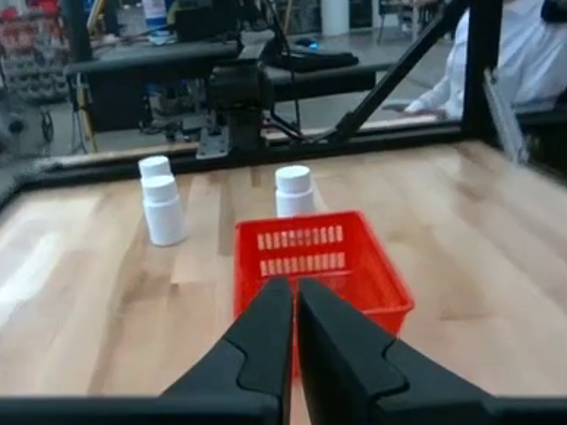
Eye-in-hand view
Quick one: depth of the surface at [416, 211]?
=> About 55.0 centimeters
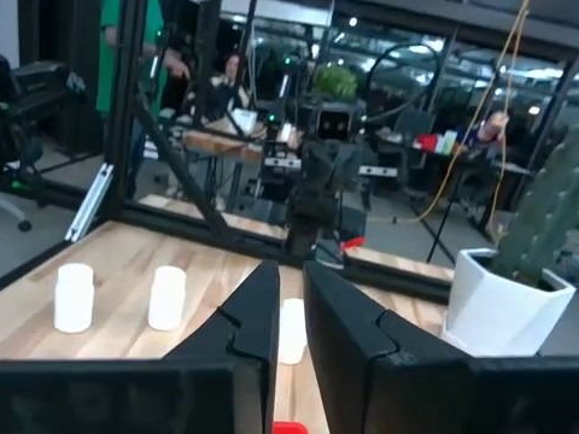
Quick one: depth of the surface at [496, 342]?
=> About 55.0 centimeters
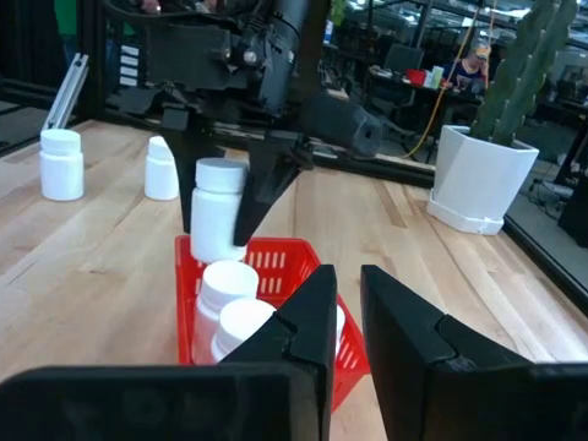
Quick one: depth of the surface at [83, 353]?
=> About 28.0 centimeters
